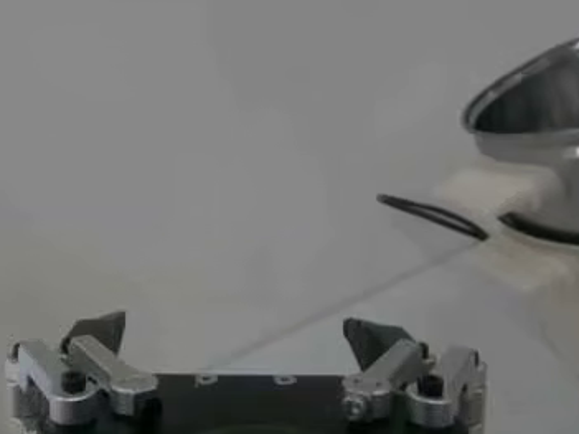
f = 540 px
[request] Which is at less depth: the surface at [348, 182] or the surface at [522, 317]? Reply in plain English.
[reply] Of the surface at [348, 182] and the surface at [522, 317], the lower depth value goes to the surface at [522, 317].
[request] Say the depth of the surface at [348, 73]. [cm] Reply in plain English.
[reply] The camera is separated from the surface at [348, 73] by 64.1 centimeters.
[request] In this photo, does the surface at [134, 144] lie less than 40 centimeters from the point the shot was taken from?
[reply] No.
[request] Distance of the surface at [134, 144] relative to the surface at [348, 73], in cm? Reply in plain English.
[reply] Taking depth into account, the surface at [348, 73] and the surface at [134, 144] are 26.3 centimeters apart.
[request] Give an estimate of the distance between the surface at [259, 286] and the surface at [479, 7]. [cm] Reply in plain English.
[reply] A string stretched from the surface at [259, 286] to the surface at [479, 7] would measure 41.6 centimeters.
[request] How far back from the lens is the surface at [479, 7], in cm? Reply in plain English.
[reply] The camera's distance to the surface at [479, 7] comes out to 64.9 centimeters.
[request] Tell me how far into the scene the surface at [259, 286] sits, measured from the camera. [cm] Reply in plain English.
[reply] The distance from the camera to the surface at [259, 286] is 69.2 centimeters.
